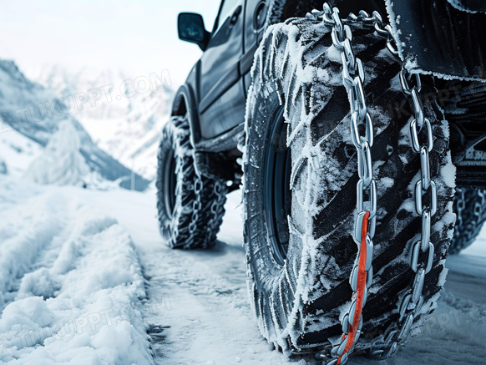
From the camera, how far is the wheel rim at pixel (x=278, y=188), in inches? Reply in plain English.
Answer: The wheel rim at pixel (x=278, y=188) sits 47.3 in from the camera.
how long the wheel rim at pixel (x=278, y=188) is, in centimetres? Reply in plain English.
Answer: Tip to tip, the wheel rim at pixel (x=278, y=188) measures about 41.0 cm.
